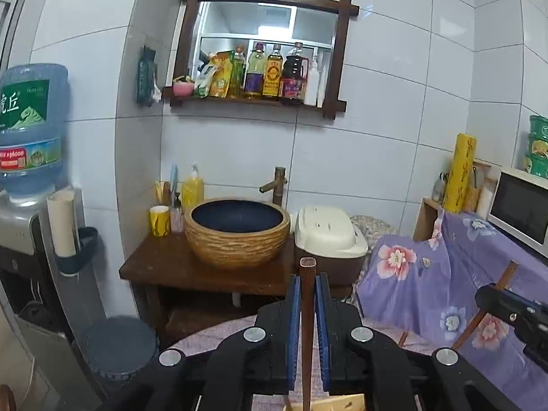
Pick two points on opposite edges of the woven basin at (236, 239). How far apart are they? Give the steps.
Real size ≈ 34.7 cm
Opposite edges: (185, 233), (288, 233)
Apparent size = 288 − 185 = 103 px
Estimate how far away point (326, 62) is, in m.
1.066
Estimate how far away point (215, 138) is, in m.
1.107
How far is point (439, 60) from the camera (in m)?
1.109
